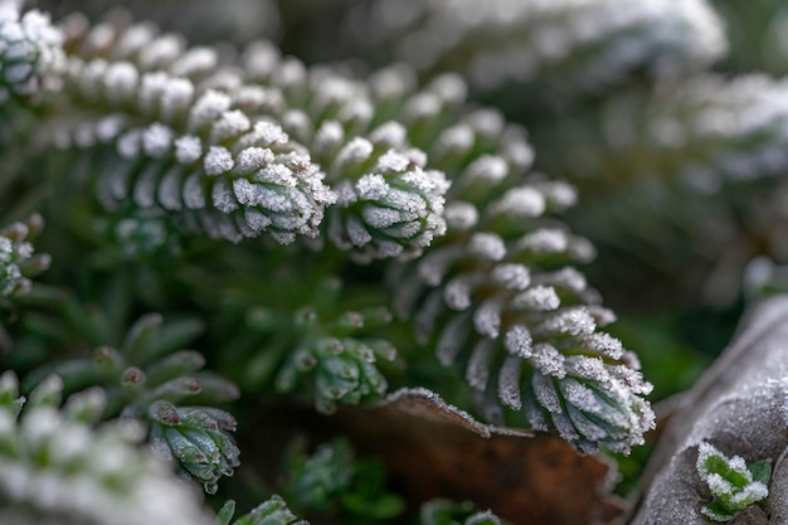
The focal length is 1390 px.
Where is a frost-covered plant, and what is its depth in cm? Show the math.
Pixel: (152, 388)
Edge pixels: (62, 312), (238, 458)
Apparent size = sqrt((238 - 62)**2 + (458 - 312)**2) = 229 px
Actual size ~ 2.6 cm
Depth = focal length * actual size / apparent size = 1390 * 2.6 / 229 = 15.8 cm
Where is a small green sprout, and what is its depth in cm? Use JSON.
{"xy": [730, 482], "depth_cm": 14.8}
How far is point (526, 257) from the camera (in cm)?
17.1
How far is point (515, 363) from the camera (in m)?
0.16
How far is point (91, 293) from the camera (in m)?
0.18
